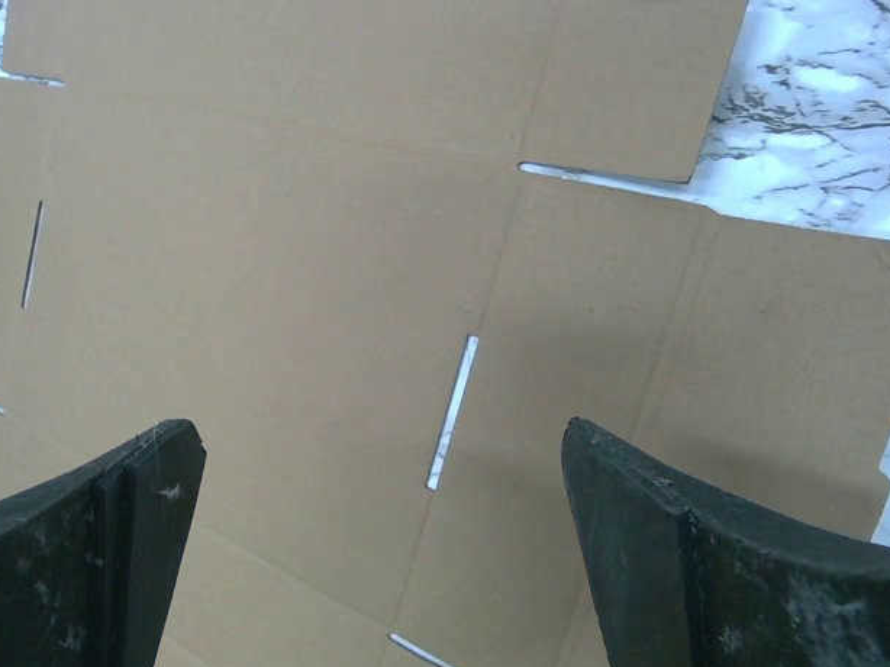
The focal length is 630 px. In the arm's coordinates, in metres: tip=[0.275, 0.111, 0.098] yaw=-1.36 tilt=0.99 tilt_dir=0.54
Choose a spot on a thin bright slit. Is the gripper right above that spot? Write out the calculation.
Thin bright slit: pixel (471, 340)
Going straight down, the gripper lands at: (494, 412)
Gap right in the image ≈ -0.008 m
Gap up in the image ≈ 0.026 m
Image right, in the arm's axes = (cos(yaw), sin(yaw)) = (cos(-1.36), sin(-1.36)) = (0.209, -0.978)
Image up, in the arm's axes = (-sin(yaw), cos(yaw)) = (0.978, 0.209)
Move = gap right * image right + gap up * image up = -0.008 * (0.209, -0.978) + 0.026 * (0.978, 0.209) = (0.024, 0.013) m
New position = tip + move = (0.275, 0.111) + (0.024, 0.013) = (0.299, 0.124) m
Distance to move = sqrt(0.024^2 + 0.013^2) = 0.027 m
Lined up (within 0.02 m)? 0.027 >= 0.02, so no
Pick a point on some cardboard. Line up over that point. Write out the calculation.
Cardboard: pixel (215, 239)
Going straight down, the gripper lands at: (494, 412)
Gap right in the image ≈ -0.128 m
Gap up in the image ≈ 0.074 m
Image right, in the arm's axes = (cos(yaw), sin(yaw)) = (cos(-1.36), sin(-1.36)) = (0.209, -0.978)
Image up, in the arm's axes = (-sin(yaw), cos(yaw)) = (0.978, 0.209)
Move = gap right * image right + gap up * image up = -0.128 * (0.209, -0.978) + 0.074 * (0.978, 0.209) = (0.046, 0.141) m
New position = tip + move = (0.275, 0.111) + (0.046, 0.141) = (0.321, 0.252) m
Distance to move = sqrt(0.046^2 + 0.141^2) = 0.148 m
Lined up to begin with (within 0.02 m)? 0.148 >= 0.02, so no
